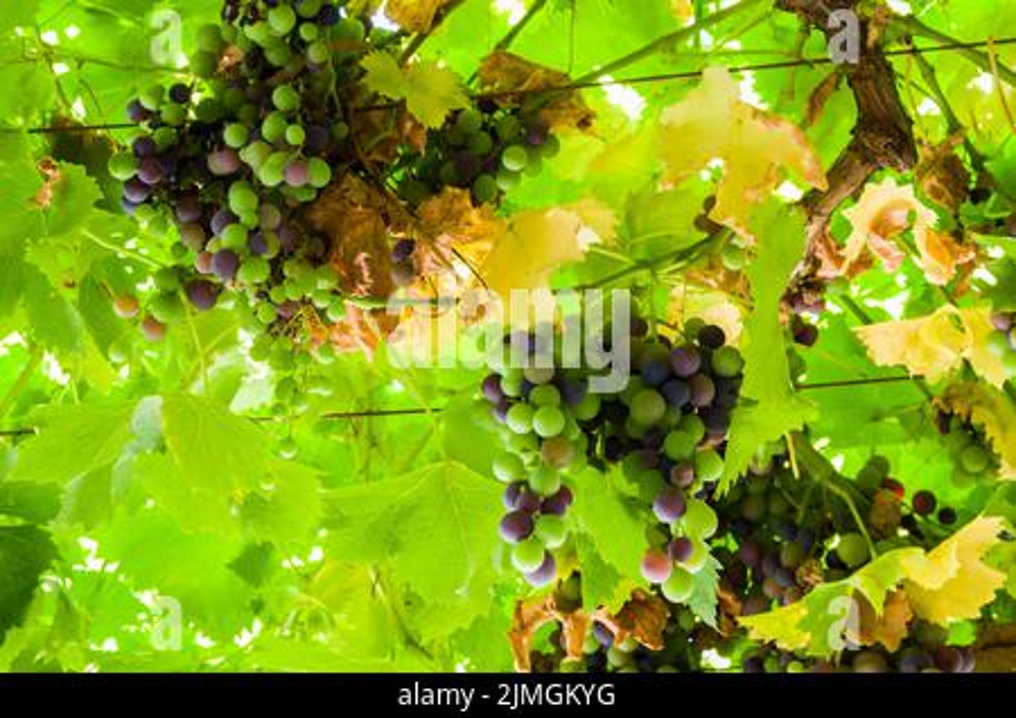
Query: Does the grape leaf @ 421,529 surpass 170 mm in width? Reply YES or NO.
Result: NO
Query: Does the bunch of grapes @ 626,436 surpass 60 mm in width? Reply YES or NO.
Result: YES
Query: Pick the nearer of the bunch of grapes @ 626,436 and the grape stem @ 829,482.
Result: The bunch of grapes.
